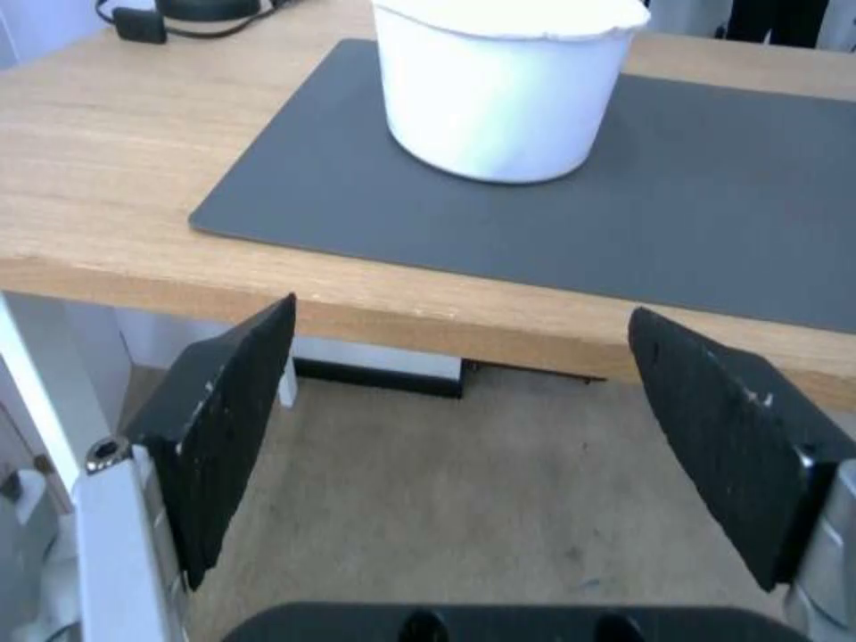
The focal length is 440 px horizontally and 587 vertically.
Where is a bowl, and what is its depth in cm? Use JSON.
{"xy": [504, 90], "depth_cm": 29.6}
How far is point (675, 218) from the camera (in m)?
0.334
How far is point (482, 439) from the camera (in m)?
1.198
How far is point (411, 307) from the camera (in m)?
0.253
